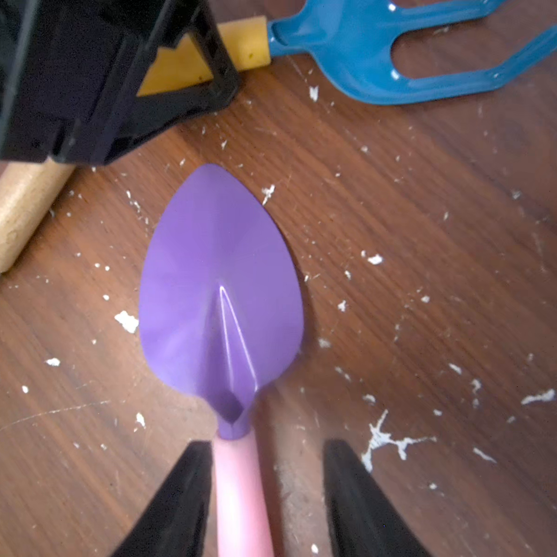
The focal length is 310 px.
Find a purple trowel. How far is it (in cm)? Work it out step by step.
Position in the image: (221, 304)
Edges: (147, 360), (292, 360)
Size in the image = 292 - 147 = 145 px
True size ≈ 7.1 cm
Depth = focal length · true size / size in the image = 310 · 7.1 / 145 = 15.2 cm
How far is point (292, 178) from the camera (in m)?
0.157
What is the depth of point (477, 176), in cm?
14.2
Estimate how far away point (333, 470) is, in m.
0.084
